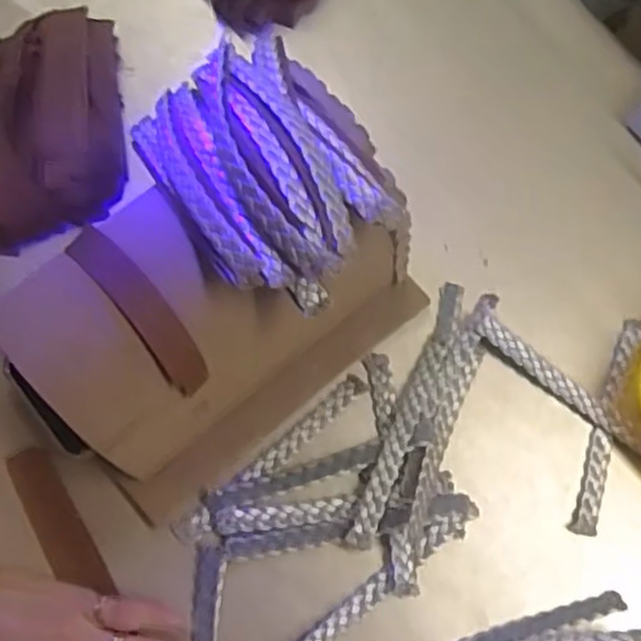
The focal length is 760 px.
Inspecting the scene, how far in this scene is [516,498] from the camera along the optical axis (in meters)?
0.443

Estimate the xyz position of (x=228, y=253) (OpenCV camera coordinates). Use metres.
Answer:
(-0.041, -0.030, 0.341)

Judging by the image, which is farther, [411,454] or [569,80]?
[569,80]

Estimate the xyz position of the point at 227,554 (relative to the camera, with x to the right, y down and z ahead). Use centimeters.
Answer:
(-5.1, 12.9, 42.0)

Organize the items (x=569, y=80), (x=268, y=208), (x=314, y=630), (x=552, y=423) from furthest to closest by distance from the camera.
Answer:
(x=569, y=80)
(x=552, y=423)
(x=314, y=630)
(x=268, y=208)

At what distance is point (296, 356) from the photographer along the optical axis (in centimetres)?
43.9

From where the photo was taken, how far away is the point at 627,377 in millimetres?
463

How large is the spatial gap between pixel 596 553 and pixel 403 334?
167 millimetres

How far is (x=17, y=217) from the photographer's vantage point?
1.518ft

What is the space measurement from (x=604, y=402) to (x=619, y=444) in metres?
0.026

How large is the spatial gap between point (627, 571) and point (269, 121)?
1.039 feet

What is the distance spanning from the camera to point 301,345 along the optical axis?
438mm

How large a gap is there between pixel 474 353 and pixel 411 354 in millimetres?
38

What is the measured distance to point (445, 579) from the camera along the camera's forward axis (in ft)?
1.400

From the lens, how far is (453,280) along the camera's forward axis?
47.8 centimetres

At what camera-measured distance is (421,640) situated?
420mm

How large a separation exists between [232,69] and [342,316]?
15.0 cm

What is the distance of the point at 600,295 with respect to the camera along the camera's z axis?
48.1cm

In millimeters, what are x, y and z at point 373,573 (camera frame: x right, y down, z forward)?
(30, 143, 429)

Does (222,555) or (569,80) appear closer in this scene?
(222,555)

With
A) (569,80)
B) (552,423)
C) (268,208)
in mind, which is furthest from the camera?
(569,80)

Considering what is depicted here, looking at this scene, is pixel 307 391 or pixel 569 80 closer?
pixel 307 391

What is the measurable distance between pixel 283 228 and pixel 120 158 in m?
0.187
